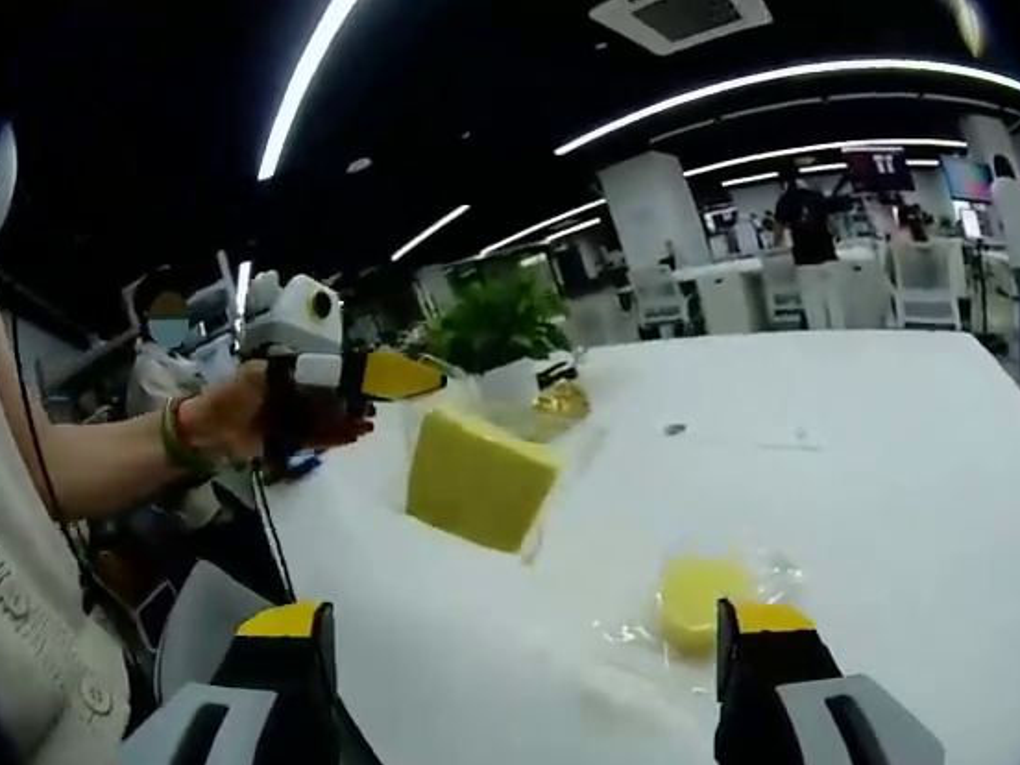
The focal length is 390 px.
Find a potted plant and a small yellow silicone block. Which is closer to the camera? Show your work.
Potted plant: at (503, 322), depth: about 84.6 cm
Small yellow silicone block: at (481, 483), depth: about 20.6 cm
Compare the depths: 20.6 < 84.6
Closer: small yellow silicone block
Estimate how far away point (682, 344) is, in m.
1.071
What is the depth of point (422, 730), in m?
0.256
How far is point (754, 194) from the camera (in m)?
4.130
